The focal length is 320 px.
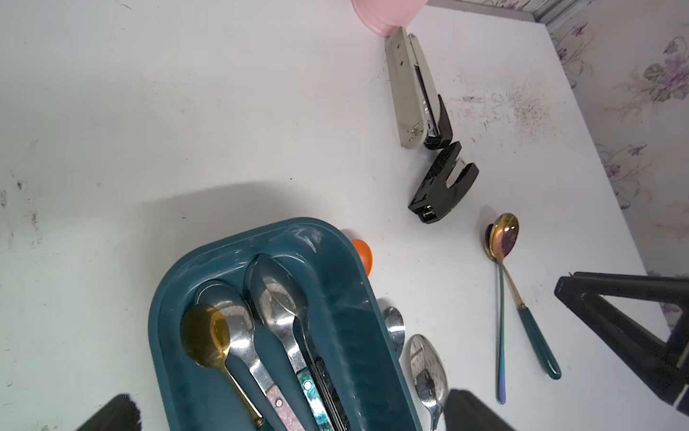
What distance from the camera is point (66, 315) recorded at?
0.207 metres

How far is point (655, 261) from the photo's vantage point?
658mm

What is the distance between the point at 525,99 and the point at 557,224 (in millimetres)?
200

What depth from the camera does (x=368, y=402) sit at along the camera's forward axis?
0.289 m

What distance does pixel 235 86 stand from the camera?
0.330 meters

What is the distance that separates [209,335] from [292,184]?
0.159 metres

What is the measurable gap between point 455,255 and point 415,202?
0.082 m

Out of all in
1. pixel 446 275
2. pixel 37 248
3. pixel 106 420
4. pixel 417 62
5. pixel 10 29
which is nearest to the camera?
pixel 106 420

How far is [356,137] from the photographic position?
39.0cm

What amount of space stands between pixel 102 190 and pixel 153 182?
0.133ft

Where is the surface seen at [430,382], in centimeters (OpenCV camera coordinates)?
(8.3, 15.8, 33.6)

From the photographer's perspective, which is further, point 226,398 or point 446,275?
point 446,275

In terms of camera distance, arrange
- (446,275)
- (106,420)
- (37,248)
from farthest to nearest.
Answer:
(446,275), (37,248), (106,420)

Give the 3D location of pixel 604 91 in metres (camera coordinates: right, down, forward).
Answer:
(0.472, -0.214, 0.688)

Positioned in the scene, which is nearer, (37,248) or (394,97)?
(37,248)

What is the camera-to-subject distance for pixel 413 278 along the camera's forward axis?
37.4 centimetres

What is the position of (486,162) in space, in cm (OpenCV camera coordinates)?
(19.4, -6.8, 49.2)

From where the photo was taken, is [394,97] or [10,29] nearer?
[10,29]

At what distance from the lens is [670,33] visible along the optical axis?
2.018 ft

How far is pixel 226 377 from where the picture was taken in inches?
9.85

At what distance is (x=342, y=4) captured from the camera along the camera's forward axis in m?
0.440

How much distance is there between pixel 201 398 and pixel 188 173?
182 millimetres

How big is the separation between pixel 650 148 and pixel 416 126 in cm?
50.0
